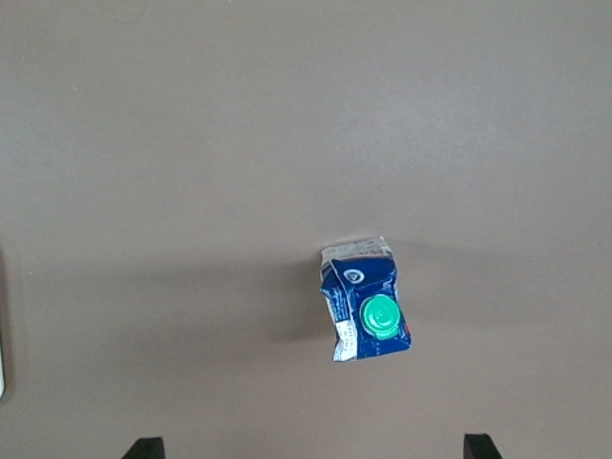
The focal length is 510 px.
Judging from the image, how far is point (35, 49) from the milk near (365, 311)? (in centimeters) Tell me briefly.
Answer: The actual distance between point (35, 49) and the milk near (365, 311) is close to 48.9 cm.
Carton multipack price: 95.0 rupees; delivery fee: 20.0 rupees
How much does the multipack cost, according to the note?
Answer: 95.0 rupees
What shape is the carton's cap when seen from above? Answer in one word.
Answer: Round
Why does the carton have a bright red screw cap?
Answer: The cap on the carton is actually green, not red.
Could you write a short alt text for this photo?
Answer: A small carton with a screw cap sits on a plain greyish-brown surface, seen from above.
